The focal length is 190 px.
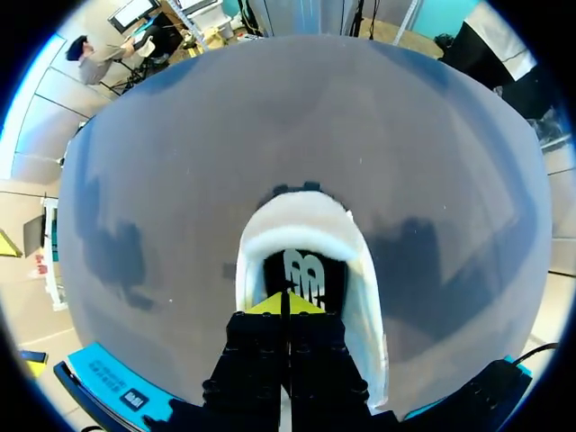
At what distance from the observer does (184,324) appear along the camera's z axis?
19.8 centimetres

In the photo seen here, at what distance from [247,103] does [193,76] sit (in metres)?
0.13

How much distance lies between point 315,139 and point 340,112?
0.05 m

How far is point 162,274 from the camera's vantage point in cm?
20.3

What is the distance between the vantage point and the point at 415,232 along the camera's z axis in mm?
169

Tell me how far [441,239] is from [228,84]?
33.2 cm

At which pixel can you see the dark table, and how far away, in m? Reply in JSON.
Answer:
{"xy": [181, 162], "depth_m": 0.205}

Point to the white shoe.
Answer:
(301, 221)

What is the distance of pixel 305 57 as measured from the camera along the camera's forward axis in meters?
0.19

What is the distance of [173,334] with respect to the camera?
7.88 inches

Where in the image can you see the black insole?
[302,270]

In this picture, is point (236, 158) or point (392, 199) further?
point (236, 158)

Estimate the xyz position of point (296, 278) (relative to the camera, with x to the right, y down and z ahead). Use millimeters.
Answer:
(7, 39, 124)

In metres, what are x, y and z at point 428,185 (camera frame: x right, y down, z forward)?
(0.160, -0.039, 0.168)

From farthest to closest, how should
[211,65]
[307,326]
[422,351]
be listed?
[211,65] → [422,351] → [307,326]

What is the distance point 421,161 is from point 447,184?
0.05 m

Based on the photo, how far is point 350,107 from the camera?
0.596 ft

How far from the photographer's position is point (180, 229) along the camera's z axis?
201 mm

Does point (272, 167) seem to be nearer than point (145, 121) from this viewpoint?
Yes

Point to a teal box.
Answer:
(103,382)

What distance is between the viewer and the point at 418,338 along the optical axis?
0.525 ft
